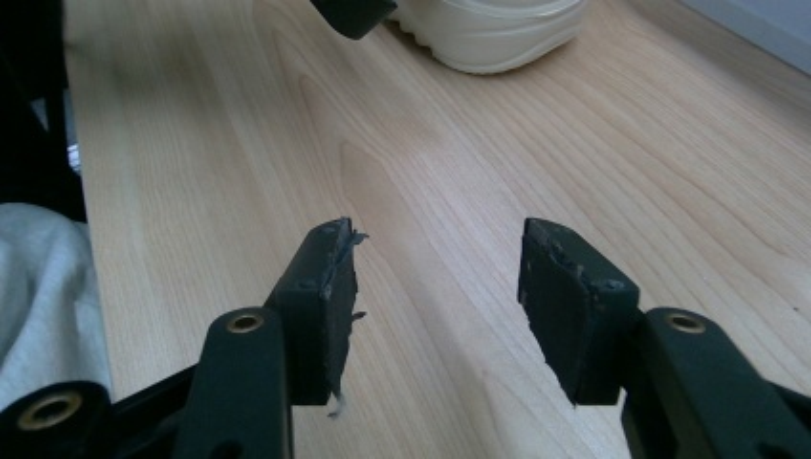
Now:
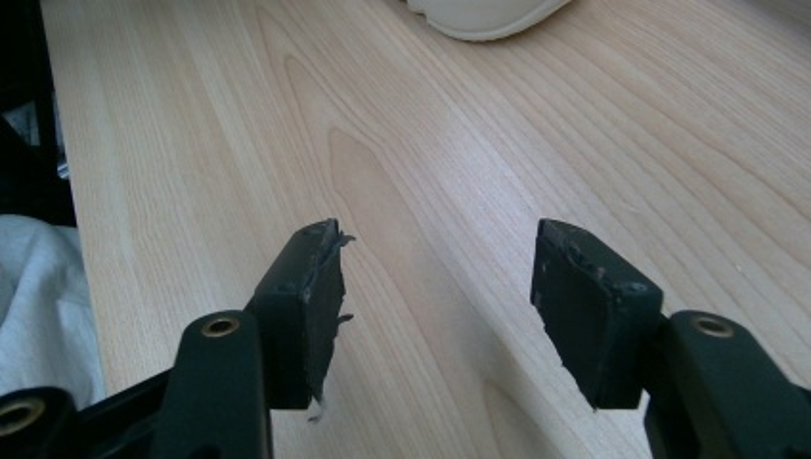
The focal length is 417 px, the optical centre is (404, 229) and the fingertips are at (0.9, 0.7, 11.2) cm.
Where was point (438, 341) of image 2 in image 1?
[440, 335]
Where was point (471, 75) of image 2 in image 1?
[471, 103]
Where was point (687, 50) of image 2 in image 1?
[658, 94]
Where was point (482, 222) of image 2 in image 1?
[482, 231]
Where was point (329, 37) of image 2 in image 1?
[342, 61]
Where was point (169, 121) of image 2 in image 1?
[184, 126]
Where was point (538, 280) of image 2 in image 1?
[524, 278]
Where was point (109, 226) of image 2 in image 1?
[121, 221]
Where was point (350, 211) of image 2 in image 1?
[360, 216]
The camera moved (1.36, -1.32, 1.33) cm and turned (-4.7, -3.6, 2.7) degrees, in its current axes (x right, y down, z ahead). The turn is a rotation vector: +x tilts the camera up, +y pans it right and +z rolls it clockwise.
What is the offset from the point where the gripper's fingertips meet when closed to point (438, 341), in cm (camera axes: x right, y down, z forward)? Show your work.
Match in image 1: (440, 335)
Lens distortion: small
Corrected for the turn = (440, 335) rotated by (4.7, 3.6, -2.7) degrees = (470, 298)
Shift in y = 298 - 341 = -43 px
Pixels from centre = 298 - 229 = 69 px
Depth = (focal length * move down - pixels from centre * move ahead) / shift = (417 * (-1.32) - 69 * 1.33) / (-43) = (-550.44 - 91.77) / (-43) = -642.21 / (-43) = 14.9 cm
Right of the camera = (x - centre x) * depth / focal length = (438 - 404) * 14.9 / 417 = 1.2 cm
Down from the camera = (y - centre y) * depth / focal length = (341 - 229) * 14.9 / 417 = 4.0 cm
From the fingertips = (right, down, depth) - fingertips = (1.2, 4.0, 14.9) - (0.9, 0.7, 11.2) = (0.3, 3.3, 3.7) cm
Is that point where the fingertips would close? no
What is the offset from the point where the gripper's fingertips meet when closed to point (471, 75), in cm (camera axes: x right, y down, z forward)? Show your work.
Match in image 1: (471, 103)
Lens distortion: small
Corrected for the turn = (471, 103) rotated by (4.7, 3.6, -2.7) degrees = (493, 59)
Shift in x = 493 - 471 = 22 px
Pixels from centre = 493 - 404 = 89 px
Depth = (focal length * move right - pixels from centre * move ahead) / shift = (417 * 1.36 - 89 * 1.33) / 22 = (567.12 - 118.37) / 22 = 448.75 / 22 = 20.4 cm
Right of the camera = (x - centre x) * depth / focal length = (471 - 404) * 20.4 / 417 = 3.3 cm
Down from the camera = (y - centre y) * depth / focal length = (75 - 229) * 20.4 / 417 = -7.5 cm
From the fingertips = (right, down, depth) - fingertips = (3.3, -7.5, 20.4) - (0.9, 0.7, 11.2) = (2.4, -8.2, 9.2) cm
Is that point where the fingertips would close? no
